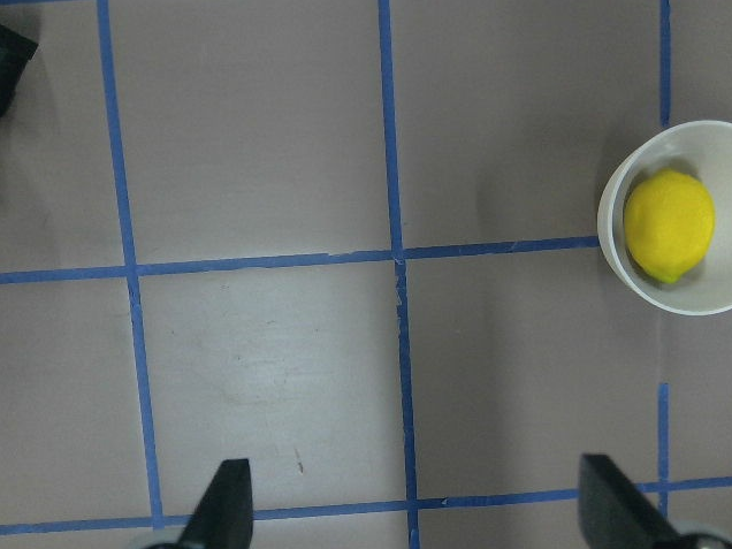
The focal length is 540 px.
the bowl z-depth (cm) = 44.9
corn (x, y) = no corn visible
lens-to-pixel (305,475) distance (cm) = 52.3
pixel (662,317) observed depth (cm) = 49.9
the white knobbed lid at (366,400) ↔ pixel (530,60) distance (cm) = not visible
